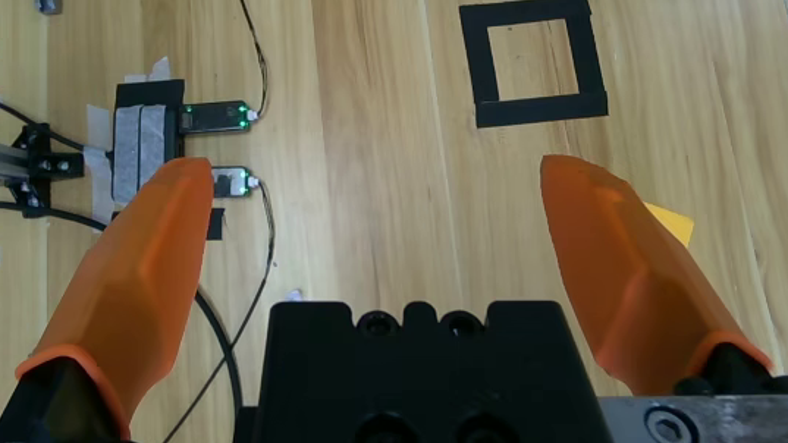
Is the square's width bigger than 0.07 m? Reply YES or NO.
YES.
